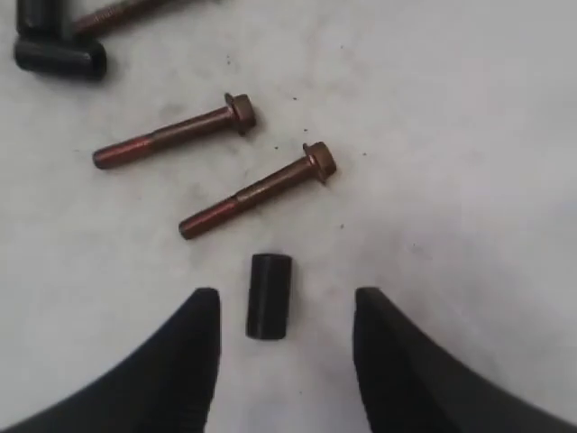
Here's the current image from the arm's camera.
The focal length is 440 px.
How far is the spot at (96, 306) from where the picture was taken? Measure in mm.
203 millimeters.
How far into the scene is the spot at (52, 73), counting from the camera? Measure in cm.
19.8 centimeters.
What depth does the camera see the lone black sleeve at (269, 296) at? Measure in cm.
18.9 centimeters.
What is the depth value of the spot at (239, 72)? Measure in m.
0.210 meters.
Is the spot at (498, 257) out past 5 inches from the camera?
Yep.
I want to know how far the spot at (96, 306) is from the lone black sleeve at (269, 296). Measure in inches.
3.2 inches.
